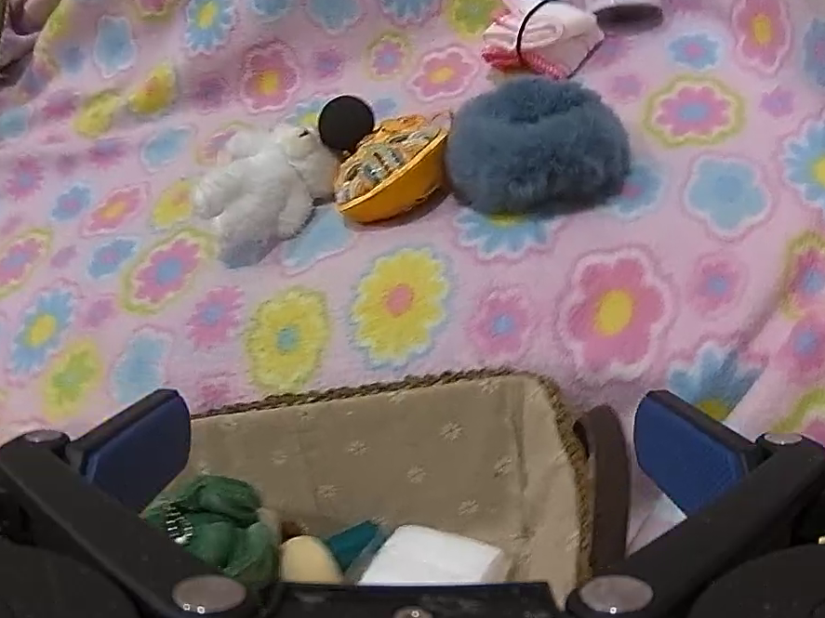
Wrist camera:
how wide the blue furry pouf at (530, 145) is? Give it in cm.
10.5 centimeters wide.
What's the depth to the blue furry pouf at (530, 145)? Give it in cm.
Looks like 37.3 centimeters.
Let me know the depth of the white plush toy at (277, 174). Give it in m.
I'd say 0.441 meters.
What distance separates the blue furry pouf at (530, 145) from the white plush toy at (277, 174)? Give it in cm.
About 16.6 centimeters.
